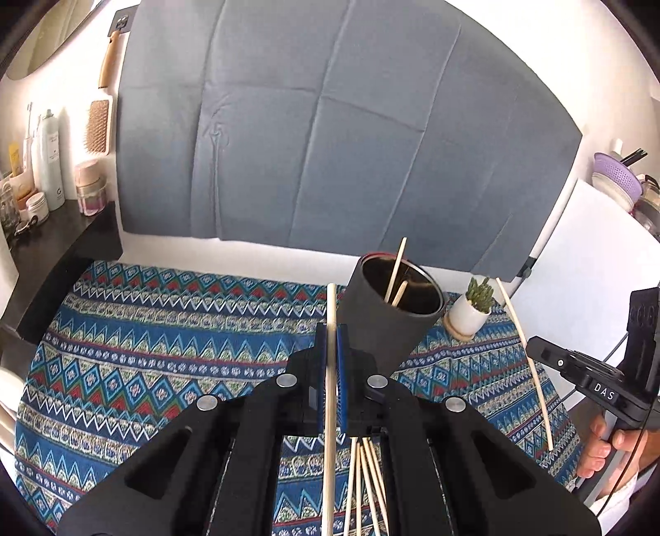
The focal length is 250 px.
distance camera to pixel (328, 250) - 548 mm
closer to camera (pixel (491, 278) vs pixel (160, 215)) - pixel (160, 215)
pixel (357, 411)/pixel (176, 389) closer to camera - pixel (357, 411)
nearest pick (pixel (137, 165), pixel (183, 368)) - pixel (183, 368)
